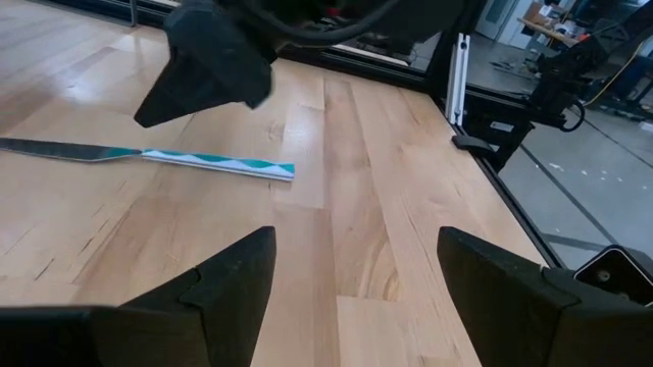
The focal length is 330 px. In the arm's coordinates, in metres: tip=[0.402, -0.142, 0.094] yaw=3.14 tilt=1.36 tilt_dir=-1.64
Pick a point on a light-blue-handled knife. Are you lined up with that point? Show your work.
Light-blue-handled knife: pixel (219, 162)
Spot straight below the gripper: below the picture
Error right in the picture ≈ -0.081 m
Error up in the picture ≈ 0.159 m
Picture right, in the arm's axes = (cos(yaw), sin(yaw)) = (cos(3.14), sin(3.14)) = (-1.000, 0.002)
Picture up, in the arm's axes = (-sin(yaw), cos(yaw)) = (-0.002, -1.000)
Move = error right × picture right + error up × picture up = -0.081 × (-1.000, 0.002) + 0.159 × (-0.002, -1.000) = (0.081, -0.159) m
New position = tip + move = (0.402, -0.142) + (0.081, -0.159) = (0.483, -0.301) m
Length of the move = √(0.081² + (-0.159)²) = 0.178 m
Lined up (within 0.02 m)? 0.178 ≥ 0.02, so no
